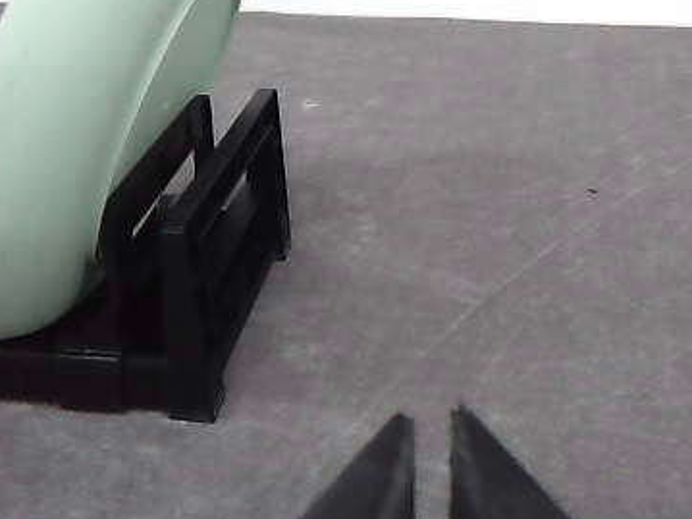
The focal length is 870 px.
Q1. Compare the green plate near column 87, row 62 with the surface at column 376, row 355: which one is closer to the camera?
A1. Of the green plate near column 87, row 62 and the surface at column 376, row 355, the shallower in depth is the green plate near column 87, row 62.

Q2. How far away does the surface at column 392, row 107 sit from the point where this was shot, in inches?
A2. The picture puts the surface at column 392, row 107 at a depth of 21.5 inches.

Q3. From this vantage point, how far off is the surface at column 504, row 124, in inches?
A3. The surface at column 504, row 124 appears at a camera distance of 20.5 inches.

